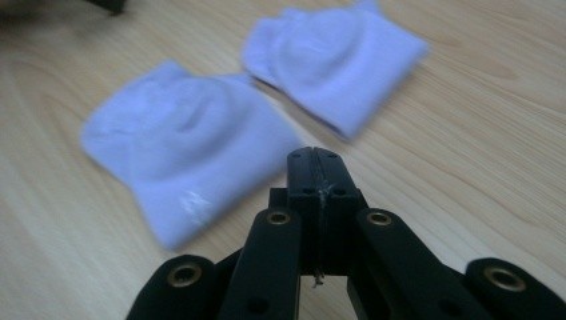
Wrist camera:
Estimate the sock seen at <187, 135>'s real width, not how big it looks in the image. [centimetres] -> I'd estimate 8 centimetres.
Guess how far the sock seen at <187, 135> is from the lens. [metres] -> That's 0.16 metres.
